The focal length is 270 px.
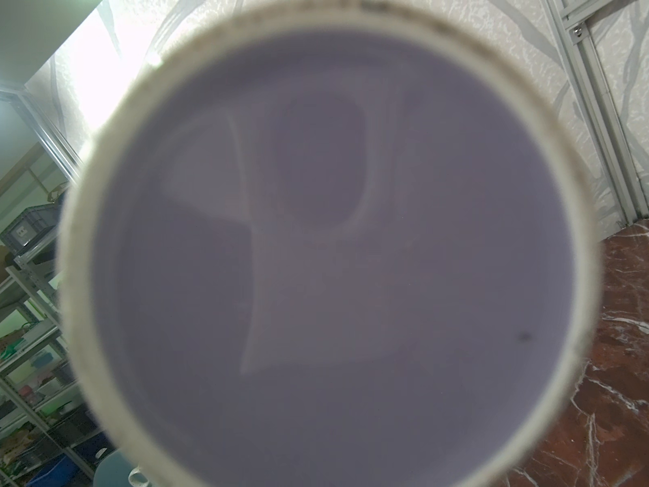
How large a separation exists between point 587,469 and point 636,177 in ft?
1.766

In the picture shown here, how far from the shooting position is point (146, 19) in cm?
58.8

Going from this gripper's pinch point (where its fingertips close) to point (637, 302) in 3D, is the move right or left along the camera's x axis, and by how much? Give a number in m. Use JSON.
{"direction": "right", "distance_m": 0.466}

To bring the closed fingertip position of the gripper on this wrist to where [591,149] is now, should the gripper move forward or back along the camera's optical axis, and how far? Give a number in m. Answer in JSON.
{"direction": "forward", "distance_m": 0.456}

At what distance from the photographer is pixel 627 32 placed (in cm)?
42.8

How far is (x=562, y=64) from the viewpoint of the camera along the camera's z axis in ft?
1.709

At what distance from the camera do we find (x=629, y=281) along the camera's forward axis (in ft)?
1.409

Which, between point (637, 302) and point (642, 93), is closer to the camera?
point (637, 302)

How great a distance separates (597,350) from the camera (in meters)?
0.373

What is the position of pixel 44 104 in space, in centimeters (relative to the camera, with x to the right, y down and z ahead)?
(-65.1, -30.4, 66.0)

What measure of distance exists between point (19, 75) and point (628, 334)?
4.038ft

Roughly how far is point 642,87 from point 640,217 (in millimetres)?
249

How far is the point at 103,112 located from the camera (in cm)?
64.8

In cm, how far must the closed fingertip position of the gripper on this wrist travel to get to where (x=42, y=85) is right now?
93.7

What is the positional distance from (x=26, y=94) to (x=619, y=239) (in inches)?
51.11

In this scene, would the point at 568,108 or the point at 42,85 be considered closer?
the point at 568,108

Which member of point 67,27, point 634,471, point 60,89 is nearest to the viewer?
point 634,471

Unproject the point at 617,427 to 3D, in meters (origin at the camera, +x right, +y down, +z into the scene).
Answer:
(0.329, 0.192, 0.296)

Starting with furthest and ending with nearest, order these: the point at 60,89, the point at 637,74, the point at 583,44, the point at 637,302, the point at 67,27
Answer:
1. the point at 60,89
2. the point at 67,27
3. the point at 583,44
4. the point at 637,74
5. the point at 637,302

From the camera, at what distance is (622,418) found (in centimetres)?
30.0

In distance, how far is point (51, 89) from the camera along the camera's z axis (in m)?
0.649

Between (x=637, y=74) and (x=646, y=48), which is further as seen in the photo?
(x=637, y=74)

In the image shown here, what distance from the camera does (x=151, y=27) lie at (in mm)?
591

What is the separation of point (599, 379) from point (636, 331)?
0.298ft

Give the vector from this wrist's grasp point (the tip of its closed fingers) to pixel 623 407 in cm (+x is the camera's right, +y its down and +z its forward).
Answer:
(34.7, 12.7, 21.3)

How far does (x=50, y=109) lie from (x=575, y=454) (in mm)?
1117

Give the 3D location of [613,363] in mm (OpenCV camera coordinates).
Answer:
(382, 148, 349)
